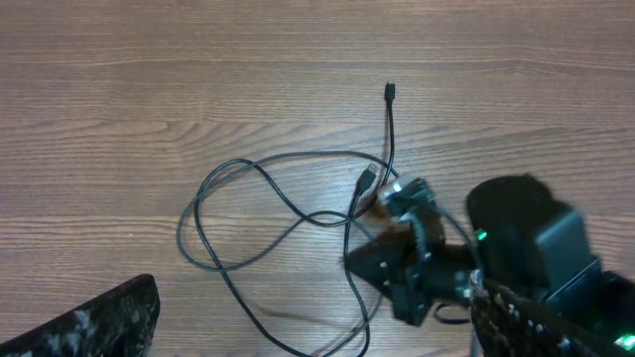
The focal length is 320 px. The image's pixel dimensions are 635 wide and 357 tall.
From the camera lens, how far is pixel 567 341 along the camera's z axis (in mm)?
62

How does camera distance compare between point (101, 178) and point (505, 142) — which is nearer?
point (101, 178)

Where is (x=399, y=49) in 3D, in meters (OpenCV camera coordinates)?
(0.115, -0.186, 0.458)

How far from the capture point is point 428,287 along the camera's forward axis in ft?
0.980

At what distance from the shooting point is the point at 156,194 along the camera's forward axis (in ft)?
1.329

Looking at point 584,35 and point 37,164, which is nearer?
point 37,164

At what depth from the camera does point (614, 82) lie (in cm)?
46.5

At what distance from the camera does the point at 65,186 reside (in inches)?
15.81

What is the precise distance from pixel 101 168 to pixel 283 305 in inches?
11.34

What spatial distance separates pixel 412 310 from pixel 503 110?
0.317m

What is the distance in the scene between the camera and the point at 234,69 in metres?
0.440

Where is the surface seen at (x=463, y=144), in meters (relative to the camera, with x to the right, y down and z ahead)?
(0.197, -0.048, 0.437)

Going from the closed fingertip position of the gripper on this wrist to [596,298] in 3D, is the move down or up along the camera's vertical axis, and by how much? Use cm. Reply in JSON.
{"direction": "down", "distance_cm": 5.1}

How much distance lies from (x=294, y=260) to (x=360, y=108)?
218 mm

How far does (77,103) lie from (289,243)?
1.097ft

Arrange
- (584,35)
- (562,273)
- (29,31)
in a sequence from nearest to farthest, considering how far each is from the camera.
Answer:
(562,273), (29,31), (584,35)

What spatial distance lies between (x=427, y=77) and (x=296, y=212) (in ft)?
0.860

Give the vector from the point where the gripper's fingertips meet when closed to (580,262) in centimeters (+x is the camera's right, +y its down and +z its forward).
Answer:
(17.5, 2.1, 11.7)

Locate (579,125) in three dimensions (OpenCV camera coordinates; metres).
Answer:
(0.369, -0.076, 0.450)

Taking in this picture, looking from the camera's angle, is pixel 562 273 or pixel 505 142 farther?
pixel 505 142

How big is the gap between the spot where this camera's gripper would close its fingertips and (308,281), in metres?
0.314

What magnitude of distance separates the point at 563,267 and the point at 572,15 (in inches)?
18.44

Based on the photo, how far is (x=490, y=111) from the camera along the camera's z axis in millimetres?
448

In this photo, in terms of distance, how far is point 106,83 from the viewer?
0.428m

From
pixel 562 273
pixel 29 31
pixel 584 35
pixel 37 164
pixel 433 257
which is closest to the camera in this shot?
pixel 562 273

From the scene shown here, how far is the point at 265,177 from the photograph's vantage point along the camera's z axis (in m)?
0.415

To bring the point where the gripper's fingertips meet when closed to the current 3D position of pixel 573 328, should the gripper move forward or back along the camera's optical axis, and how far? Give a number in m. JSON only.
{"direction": "back", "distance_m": 0.031}
